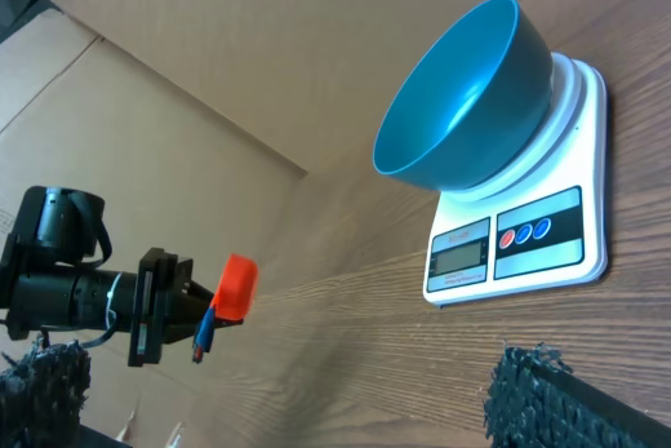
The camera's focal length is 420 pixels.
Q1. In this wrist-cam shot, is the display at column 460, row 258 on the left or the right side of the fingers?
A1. Right.

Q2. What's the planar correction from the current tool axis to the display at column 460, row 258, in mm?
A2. Right by 136 mm, down by 106 mm.

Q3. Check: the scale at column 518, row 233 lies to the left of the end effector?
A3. Nope.

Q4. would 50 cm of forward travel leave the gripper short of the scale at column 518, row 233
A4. Nope.

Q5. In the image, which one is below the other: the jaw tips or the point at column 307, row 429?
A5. The point at column 307, row 429.

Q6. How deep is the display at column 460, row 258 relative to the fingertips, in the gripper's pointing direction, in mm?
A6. About 229 mm.

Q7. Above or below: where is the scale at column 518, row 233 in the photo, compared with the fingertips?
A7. Above.

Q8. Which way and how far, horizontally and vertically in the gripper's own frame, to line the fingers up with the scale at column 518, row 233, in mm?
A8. Right by 161 mm, down by 67 mm.

